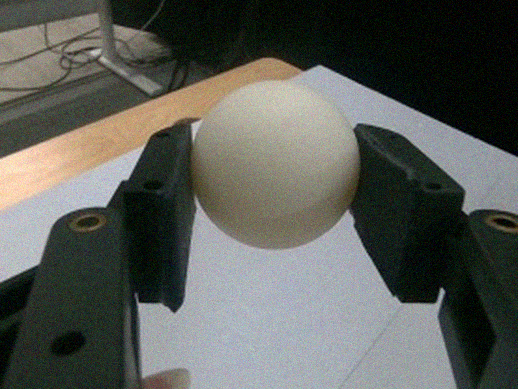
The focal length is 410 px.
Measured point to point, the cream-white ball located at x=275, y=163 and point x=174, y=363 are 21.9 cm apart.
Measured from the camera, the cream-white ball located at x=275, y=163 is 9.8 cm away.
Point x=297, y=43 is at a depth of 162.9 cm.
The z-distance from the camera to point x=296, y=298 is 32.0 cm.
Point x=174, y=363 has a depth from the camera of 27.0 cm.
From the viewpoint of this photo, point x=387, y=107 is 57.1 cm away.
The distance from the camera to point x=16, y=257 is 31.8 cm.
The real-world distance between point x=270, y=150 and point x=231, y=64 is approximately 171.0 cm.
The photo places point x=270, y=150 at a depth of 9.8 cm.
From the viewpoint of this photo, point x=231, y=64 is 171.6 cm away.
